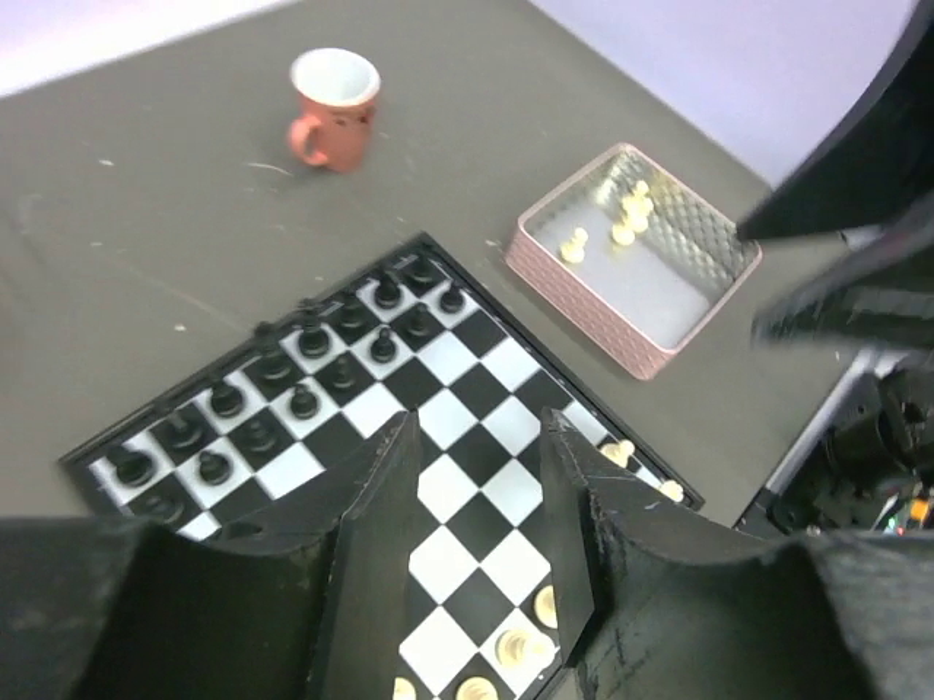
Query: Left/right offset of the pink textured tray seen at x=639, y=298 with respect to the end effector?
Options: 14.9 centimetres to the left | 14.9 centimetres to the right
Result: 14.9 centimetres to the right
Query: From the wrist camera view, how far is the board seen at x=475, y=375 from the fingertips?
Options: 28.9 centimetres | 17.5 centimetres | 10.6 centimetres | 6.4 centimetres
Result: 28.9 centimetres
Query: How far is the pink textured tray beyond where the jaws currently end, along the gripper axis?
Options: 13.6 centimetres | 29.8 centimetres | 6.3 centimetres
Result: 29.8 centimetres
